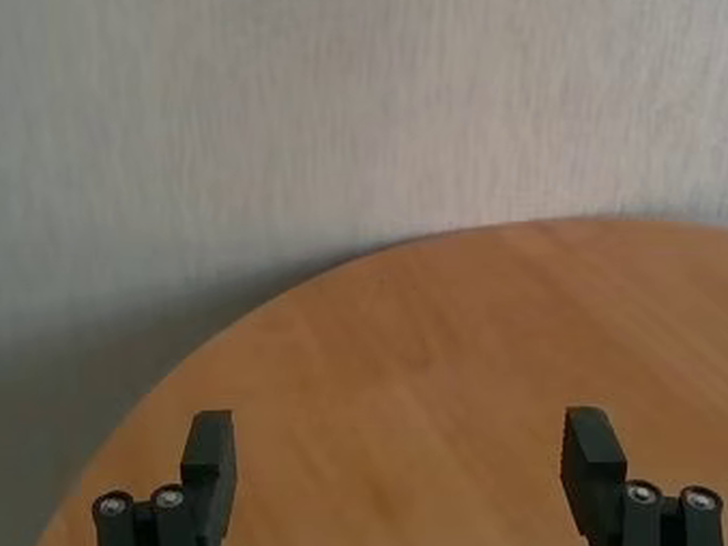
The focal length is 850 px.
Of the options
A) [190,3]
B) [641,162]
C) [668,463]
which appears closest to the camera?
[668,463]

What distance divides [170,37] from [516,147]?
0.23 m

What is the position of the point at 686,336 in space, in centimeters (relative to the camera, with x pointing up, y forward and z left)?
(-3.5, 48.5, -18.2)

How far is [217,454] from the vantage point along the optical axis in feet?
0.52

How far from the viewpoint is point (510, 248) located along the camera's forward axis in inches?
22.04

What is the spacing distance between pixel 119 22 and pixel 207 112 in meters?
0.07

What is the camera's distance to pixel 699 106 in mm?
554

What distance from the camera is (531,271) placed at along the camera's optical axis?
537 mm

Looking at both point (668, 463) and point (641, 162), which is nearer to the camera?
point (668, 463)

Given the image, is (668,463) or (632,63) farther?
(632,63)

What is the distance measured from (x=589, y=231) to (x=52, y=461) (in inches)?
16.72

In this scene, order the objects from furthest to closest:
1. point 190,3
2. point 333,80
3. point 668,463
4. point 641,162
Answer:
1. point 641,162
2. point 333,80
3. point 190,3
4. point 668,463

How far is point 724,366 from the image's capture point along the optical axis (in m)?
0.47

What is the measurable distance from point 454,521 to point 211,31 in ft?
0.95

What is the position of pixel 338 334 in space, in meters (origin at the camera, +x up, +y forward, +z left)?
(-0.035, 0.493, 0.015)

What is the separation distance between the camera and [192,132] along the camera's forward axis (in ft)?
1.65

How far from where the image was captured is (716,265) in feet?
1.77

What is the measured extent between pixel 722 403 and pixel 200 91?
333 millimetres

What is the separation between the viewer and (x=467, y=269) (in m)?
0.54

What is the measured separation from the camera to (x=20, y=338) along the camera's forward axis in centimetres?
56.8

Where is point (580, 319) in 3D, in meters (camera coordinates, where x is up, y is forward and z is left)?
(-0.026, 0.499, -0.127)

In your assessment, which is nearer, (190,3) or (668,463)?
(668,463)

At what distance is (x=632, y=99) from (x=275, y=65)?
0.764 ft
